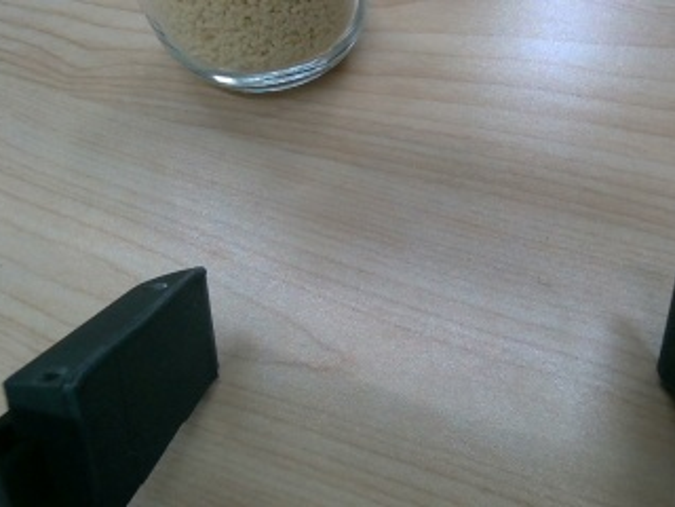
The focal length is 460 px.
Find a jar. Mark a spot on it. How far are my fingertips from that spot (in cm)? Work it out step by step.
Where the fingertips would meet: at (434, 279), depth ~ 11.2 cm
Jar: at (258, 45), depth ~ 11.0 cm
Forward = object depth - fingertip depth = 11.0 - 11.2 = -0.2 cm
Right of the fingertips ~ -4.2 cm
Down from the fingertips ~ -5.7 cm
Total distance = sqrt(forward**2 + right**2 + down**2) = sqrt((-0.2)**2 + (-4.2)**2 + (-5.7)**2) = 7.1 cm
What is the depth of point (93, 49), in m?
0.140
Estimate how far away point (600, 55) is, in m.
0.138
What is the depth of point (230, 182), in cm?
11.7
